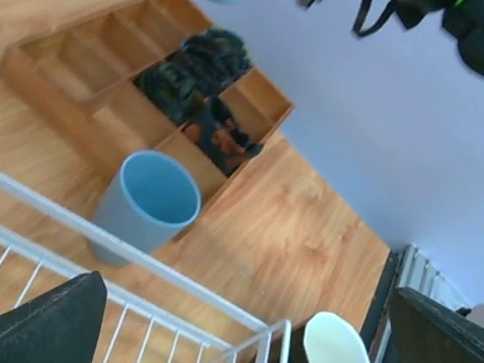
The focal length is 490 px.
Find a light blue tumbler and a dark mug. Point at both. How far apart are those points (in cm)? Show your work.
Light blue tumbler: pixel (151, 201), depth ≈ 48.4 cm
Dark mug: pixel (328, 361), depth ≈ 44.6 cm
Offset across the image ≈ 22.2 cm
Depth offset = 48.4 - 44.6 = 3.8 cm
Distance = √(offset across the image² + depth offset²) = √(22.2² + 3.8²) = 22.5 cm
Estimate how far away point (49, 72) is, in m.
0.560
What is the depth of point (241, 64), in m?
0.722
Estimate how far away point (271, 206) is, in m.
0.695
